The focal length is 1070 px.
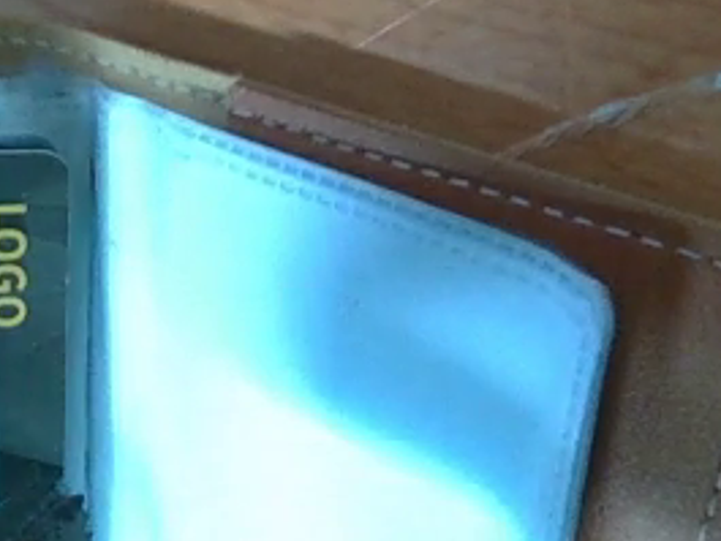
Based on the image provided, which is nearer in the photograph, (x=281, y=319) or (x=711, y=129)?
(x=711, y=129)

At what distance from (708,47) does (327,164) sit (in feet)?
0.127

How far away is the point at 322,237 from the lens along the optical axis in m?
0.104

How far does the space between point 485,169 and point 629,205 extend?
14 mm

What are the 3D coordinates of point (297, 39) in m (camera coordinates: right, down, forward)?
(-0.006, -0.024, 0.107)

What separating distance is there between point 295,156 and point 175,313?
0.082 feet

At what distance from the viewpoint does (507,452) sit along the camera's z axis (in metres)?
0.100

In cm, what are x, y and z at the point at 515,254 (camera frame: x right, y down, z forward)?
(1.4, -0.2, 9.5)

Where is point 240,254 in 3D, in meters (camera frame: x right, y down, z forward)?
(-0.012, -0.002, 0.111)

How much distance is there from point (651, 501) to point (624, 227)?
0.028 m

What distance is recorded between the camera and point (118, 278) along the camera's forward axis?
0.122 metres

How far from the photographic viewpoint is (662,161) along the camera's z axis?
0.297 ft

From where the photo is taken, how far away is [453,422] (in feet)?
0.336

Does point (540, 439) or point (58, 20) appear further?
point (58, 20)

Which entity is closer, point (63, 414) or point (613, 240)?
point (613, 240)

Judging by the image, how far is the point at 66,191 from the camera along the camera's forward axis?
120 mm

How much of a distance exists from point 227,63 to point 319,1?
0.014m

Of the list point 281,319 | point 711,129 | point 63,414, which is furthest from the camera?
point 63,414

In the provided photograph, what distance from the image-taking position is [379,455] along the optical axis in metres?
0.108

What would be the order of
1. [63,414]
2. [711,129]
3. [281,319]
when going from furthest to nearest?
[63,414]
[281,319]
[711,129]

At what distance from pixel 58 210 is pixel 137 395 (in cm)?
2.3

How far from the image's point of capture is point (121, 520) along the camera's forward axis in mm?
135

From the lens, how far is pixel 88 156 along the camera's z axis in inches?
4.69
